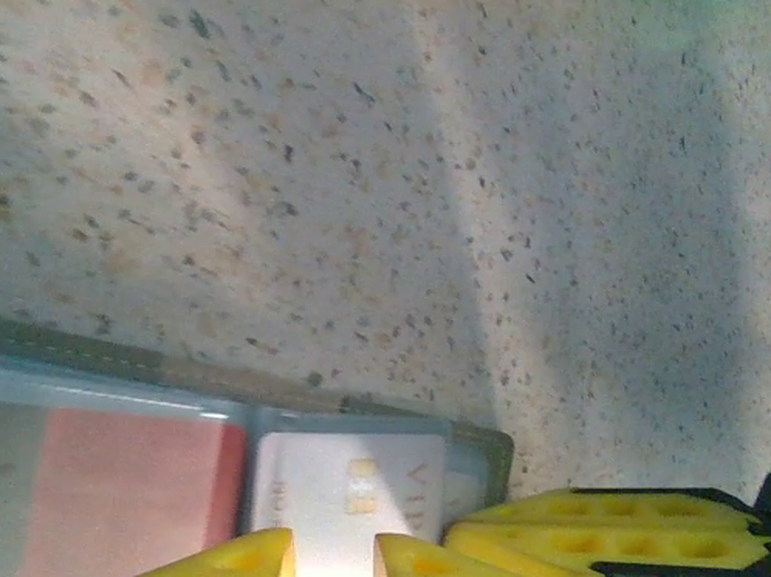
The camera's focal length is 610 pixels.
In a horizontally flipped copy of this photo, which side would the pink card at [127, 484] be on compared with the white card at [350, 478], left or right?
Right
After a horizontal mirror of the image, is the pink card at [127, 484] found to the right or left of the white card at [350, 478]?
Right
